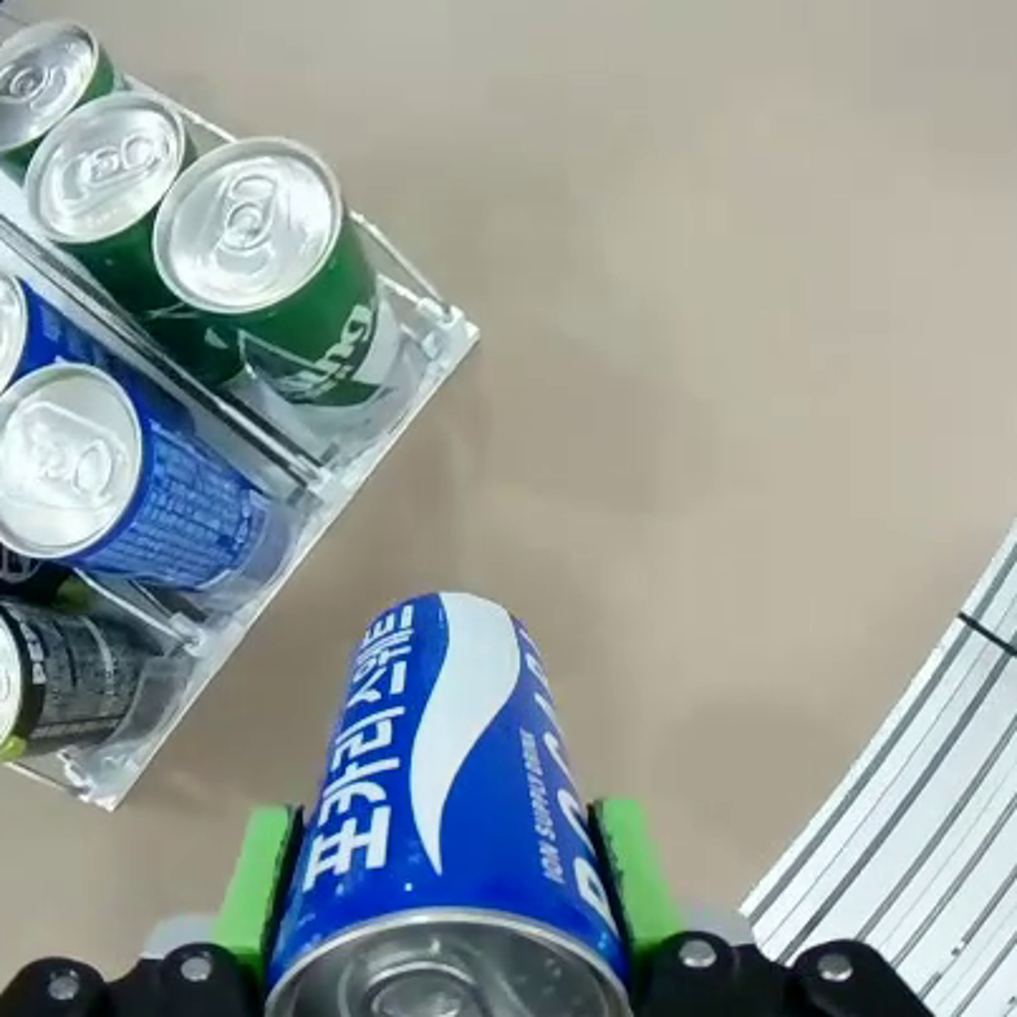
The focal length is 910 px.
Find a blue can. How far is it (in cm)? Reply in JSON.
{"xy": [97, 475], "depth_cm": 22.1}
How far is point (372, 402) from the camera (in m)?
0.324
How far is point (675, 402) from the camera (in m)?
0.350
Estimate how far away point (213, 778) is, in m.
0.352
